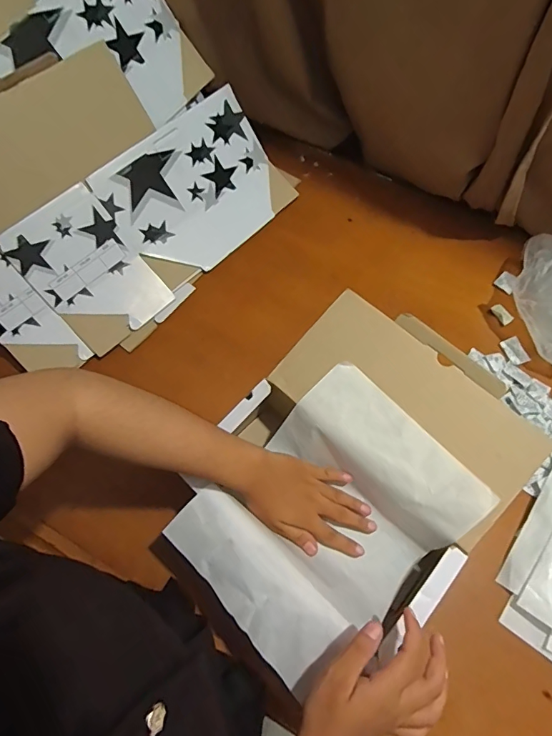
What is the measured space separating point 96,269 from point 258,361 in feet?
0.865

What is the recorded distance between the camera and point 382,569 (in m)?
0.490

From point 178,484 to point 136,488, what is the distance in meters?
0.055

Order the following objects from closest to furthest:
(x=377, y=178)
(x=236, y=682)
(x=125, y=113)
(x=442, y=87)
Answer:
1. (x=236, y=682)
2. (x=442, y=87)
3. (x=125, y=113)
4. (x=377, y=178)

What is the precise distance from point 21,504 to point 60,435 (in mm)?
290

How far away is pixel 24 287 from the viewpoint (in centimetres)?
59.1

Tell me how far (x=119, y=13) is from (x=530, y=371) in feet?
2.429

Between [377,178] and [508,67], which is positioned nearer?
[508,67]

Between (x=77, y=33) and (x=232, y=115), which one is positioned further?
(x=232, y=115)

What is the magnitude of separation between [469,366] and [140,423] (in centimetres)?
34.6

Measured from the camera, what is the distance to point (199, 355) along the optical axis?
649mm

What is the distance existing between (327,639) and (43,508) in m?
0.371

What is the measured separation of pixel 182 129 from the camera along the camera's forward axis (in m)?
0.667

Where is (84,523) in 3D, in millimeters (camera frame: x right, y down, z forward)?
(-233, 189, 543)

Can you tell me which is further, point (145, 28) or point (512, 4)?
point (145, 28)

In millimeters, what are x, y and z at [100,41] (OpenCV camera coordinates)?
(-227, -423, 580)

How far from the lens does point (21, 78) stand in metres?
0.537

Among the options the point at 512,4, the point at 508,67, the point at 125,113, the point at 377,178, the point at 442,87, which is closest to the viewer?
the point at 512,4

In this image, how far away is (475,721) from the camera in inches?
18.27

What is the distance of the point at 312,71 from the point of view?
685 millimetres

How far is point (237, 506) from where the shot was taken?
456 mm

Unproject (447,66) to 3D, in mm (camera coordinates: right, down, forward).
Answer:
(213, -376, 558)

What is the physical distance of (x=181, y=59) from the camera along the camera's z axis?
0.647 metres
